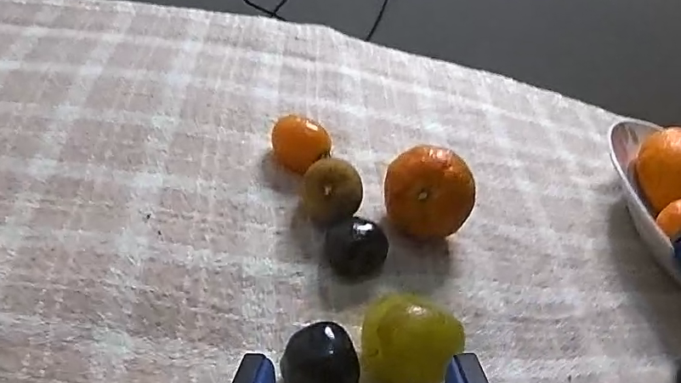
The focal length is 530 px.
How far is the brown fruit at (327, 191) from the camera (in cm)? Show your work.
True size ≈ 2.6 cm
Opposite edges: (301, 202), (361, 178)
Size in pixels = √((361 - 301)² + (202 - 178)²) = 65 px
Distance = focal length · true size / size in pixels = 530 · 2.6 / 65 = 21.2 cm
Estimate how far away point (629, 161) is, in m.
0.312
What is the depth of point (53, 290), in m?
0.154
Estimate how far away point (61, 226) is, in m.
0.173
